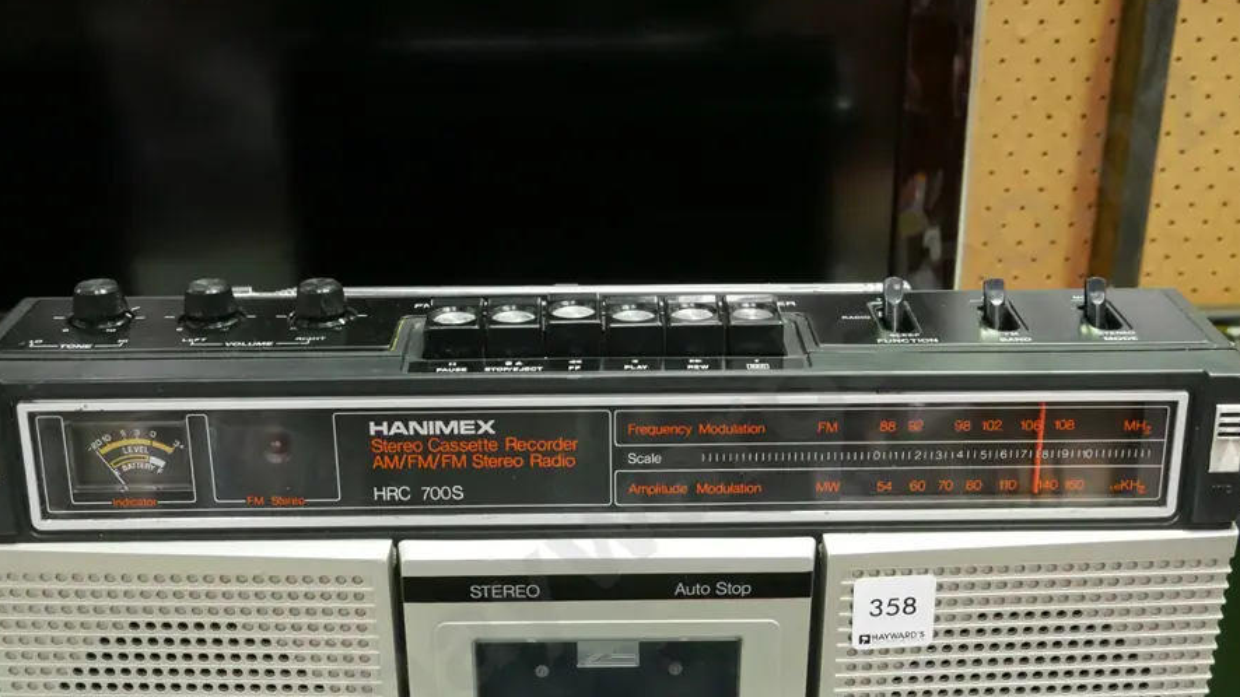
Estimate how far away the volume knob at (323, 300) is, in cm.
53.1
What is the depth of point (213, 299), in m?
0.524
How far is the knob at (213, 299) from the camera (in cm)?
53.0
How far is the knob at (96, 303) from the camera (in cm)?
53.0
